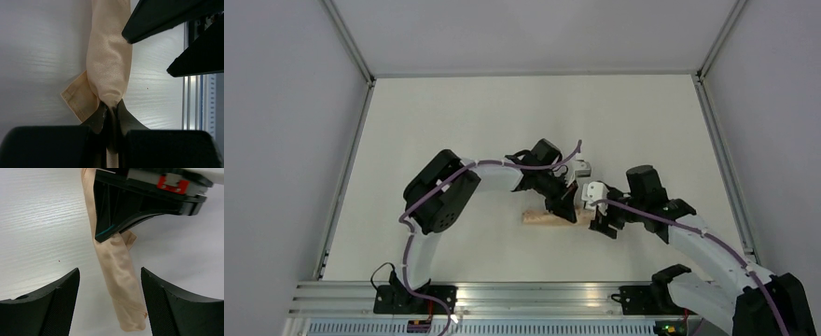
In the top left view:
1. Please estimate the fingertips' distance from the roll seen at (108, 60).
~4.8 centimeters.
